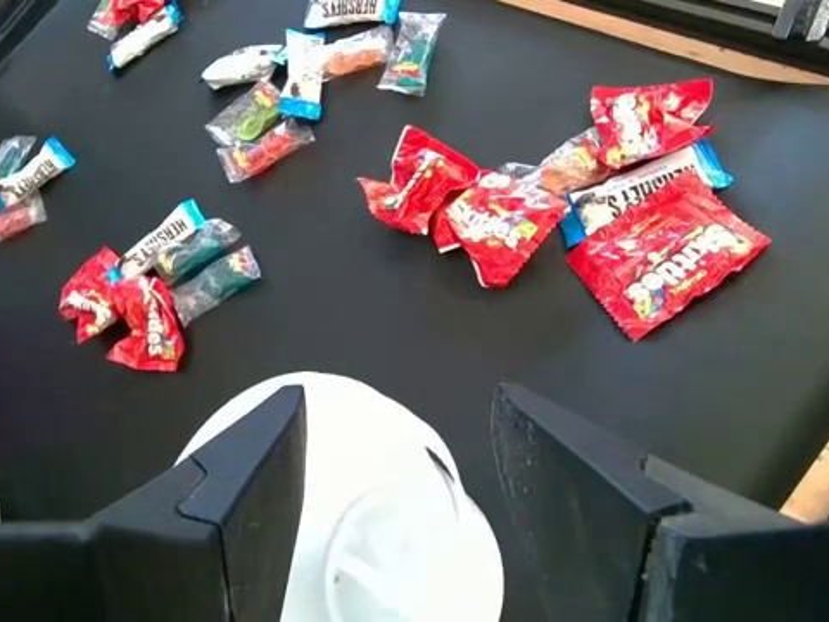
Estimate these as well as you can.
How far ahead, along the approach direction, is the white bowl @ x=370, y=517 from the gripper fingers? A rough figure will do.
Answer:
Around 17 centimeters to go.
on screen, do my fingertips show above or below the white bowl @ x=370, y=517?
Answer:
In the photo, the fingertips are above the white bowl @ x=370, y=517.
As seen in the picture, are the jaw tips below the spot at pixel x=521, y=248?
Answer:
Yes.
